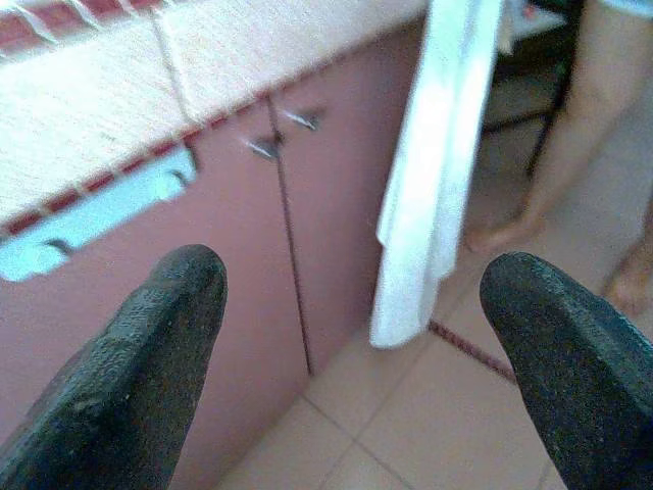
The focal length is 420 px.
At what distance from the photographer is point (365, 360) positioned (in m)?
0.846

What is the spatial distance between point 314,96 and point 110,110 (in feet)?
0.651

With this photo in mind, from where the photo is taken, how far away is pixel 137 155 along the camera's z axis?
0.259 meters

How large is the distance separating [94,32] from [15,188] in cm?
9.0

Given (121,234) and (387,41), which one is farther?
(387,41)

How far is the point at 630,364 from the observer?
0.061 meters

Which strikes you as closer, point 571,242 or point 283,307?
point 283,307

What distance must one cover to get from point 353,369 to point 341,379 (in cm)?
3.2

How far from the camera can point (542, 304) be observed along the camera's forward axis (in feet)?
0.264

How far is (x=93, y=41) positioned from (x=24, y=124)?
2.08 inches

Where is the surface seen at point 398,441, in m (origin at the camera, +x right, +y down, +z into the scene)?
(0.124, 0.360, 0.754)

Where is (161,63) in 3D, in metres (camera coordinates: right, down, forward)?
(-0.097, -0.104, 0.239)

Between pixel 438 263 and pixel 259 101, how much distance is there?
44.8 centimetres

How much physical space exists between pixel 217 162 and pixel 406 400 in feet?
2.082

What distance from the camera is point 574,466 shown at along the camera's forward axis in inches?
2.77

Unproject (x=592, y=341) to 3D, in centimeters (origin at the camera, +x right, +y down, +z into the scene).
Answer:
(4.2, 1.6, 6.7)

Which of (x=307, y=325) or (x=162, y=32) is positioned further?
(x=307, y=325)

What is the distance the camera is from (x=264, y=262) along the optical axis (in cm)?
47.3

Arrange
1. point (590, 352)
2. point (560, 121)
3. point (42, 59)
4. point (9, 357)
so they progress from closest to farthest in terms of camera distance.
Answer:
point (590, 352) → point (42, 59) → point (9, 357) → point (560, 121)

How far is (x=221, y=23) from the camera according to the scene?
258 millimetres

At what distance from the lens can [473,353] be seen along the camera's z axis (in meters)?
0.839

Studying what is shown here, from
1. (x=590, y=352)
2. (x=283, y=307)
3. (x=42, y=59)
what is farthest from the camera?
(x=283, y=307)

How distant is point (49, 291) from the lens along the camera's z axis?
10.66 inches
